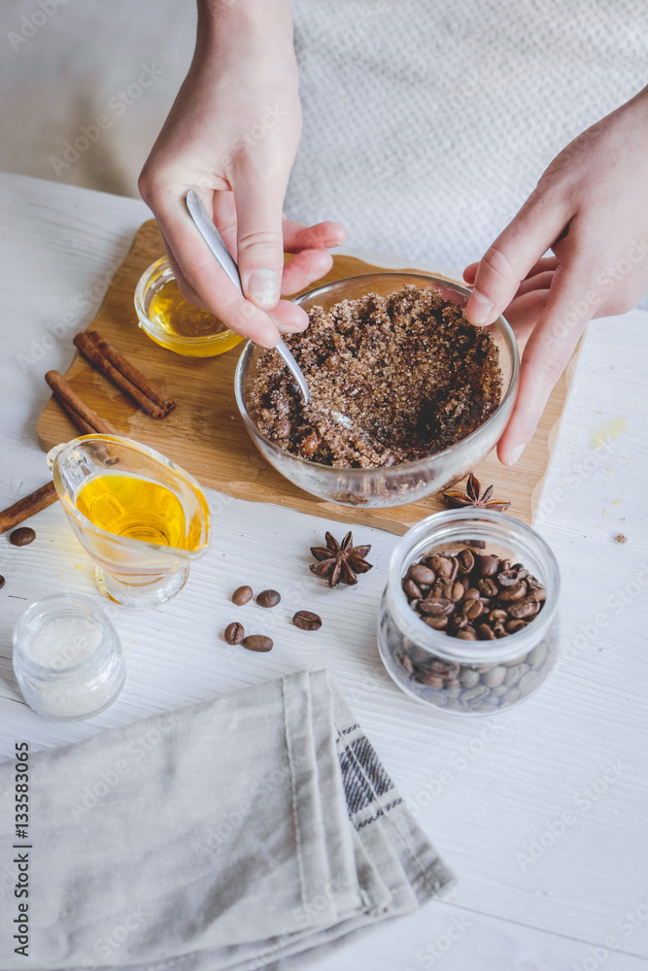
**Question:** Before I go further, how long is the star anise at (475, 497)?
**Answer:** 3.5 centimetres.

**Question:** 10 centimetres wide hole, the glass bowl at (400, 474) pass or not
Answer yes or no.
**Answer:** No.

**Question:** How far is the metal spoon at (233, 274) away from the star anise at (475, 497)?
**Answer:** 16.8 centimetres.

